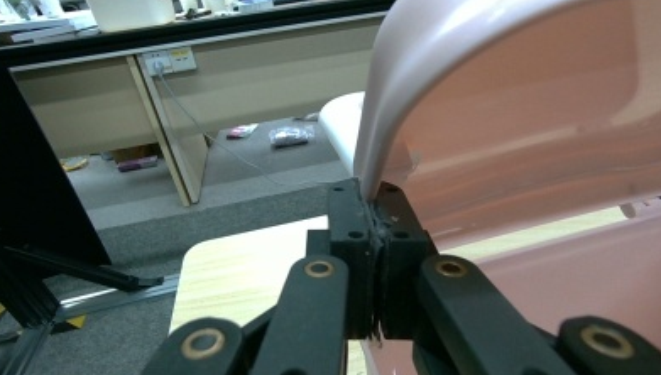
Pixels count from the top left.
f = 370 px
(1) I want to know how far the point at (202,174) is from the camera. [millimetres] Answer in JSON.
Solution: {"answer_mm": 1843}
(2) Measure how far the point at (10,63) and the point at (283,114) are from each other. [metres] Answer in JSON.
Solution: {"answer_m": 0.878}
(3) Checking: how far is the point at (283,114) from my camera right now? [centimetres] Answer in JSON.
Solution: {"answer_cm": 152.9}
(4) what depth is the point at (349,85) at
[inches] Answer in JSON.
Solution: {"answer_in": 59.4}
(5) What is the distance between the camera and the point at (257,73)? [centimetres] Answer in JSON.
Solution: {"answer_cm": 141.5}
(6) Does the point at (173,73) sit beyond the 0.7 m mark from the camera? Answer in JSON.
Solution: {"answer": true}
